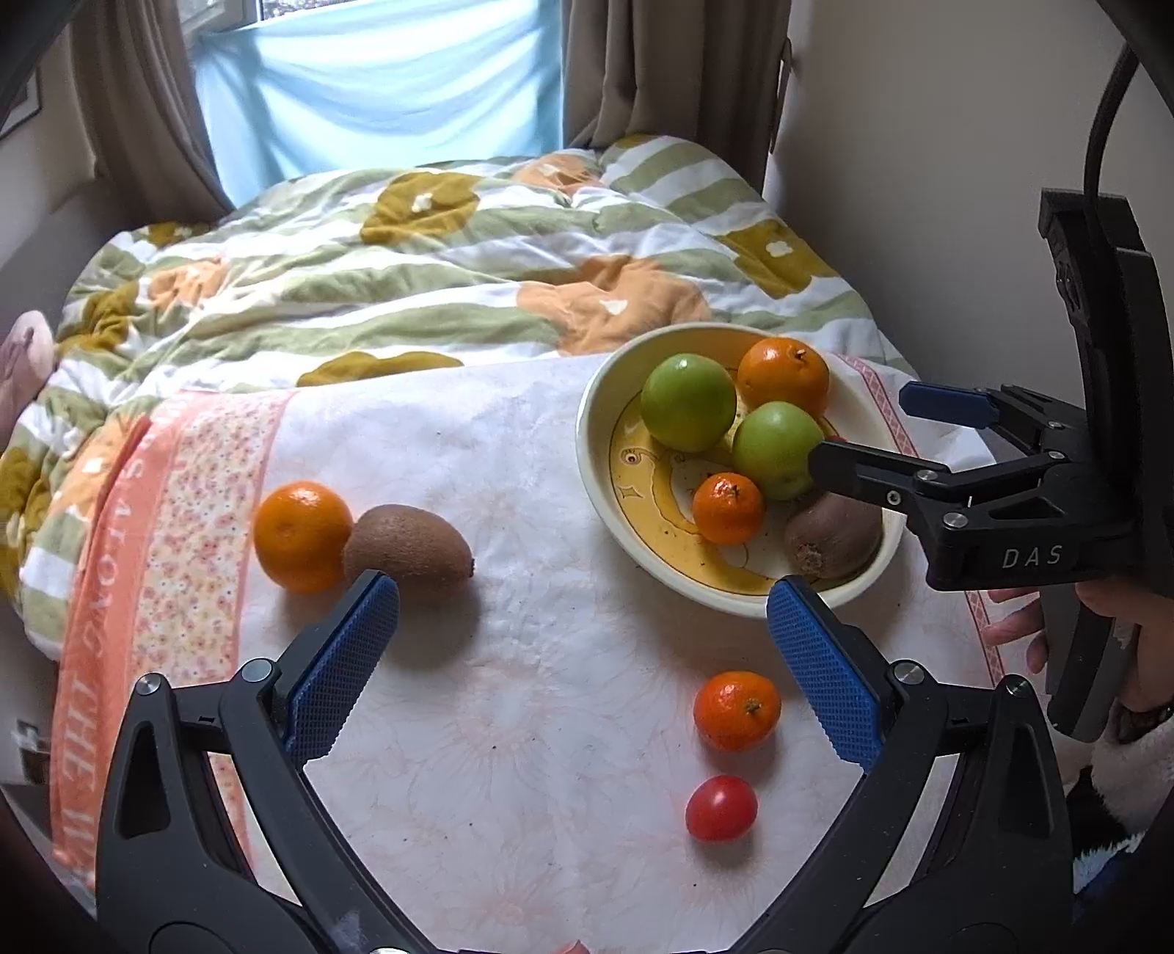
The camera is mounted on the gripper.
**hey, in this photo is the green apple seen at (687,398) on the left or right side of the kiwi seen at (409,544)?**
right

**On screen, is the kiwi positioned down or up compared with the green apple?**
down

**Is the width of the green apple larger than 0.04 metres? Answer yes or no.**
yes

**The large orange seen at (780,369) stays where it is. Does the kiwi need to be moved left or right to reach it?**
right

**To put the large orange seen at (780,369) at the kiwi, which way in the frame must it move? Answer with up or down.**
down

